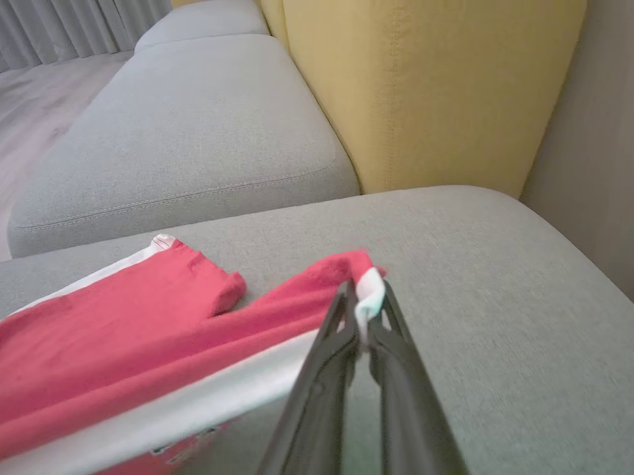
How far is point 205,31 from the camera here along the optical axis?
57.66 inches

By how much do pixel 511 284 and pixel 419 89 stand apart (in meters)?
0.289

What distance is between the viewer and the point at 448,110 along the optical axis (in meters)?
0.450

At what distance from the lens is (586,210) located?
475 mm

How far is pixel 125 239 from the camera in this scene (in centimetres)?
39.4

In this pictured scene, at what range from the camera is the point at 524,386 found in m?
0.204

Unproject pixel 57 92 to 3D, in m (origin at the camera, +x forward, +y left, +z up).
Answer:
(2.303, 1.640, 0.920)

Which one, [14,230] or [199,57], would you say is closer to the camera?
[14,230]

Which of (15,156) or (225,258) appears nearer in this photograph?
(225,258)

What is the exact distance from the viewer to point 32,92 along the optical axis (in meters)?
2.366

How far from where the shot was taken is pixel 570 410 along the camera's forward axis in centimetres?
18.9

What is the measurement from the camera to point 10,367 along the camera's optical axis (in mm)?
241

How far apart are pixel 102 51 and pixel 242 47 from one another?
2.637 metres

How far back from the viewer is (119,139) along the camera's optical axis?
24.48 inches

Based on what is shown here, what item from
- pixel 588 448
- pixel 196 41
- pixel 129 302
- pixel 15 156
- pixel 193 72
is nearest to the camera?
pixel 588 448

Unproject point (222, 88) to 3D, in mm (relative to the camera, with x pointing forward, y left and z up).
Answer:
(784, 207, 330)

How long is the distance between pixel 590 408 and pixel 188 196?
53.9cm

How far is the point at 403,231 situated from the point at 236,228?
0.186 m

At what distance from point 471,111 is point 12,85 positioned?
3.324 meters

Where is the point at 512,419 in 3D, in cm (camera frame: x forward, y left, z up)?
(18.9, -12.8, -11.9)

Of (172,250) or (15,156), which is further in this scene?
(15,156)

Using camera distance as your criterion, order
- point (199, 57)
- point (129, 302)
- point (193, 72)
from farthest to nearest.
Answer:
1. point (199, 57)
2. point (193, 72)
3. point (129, 302)

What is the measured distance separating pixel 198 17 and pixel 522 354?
2.042 meters
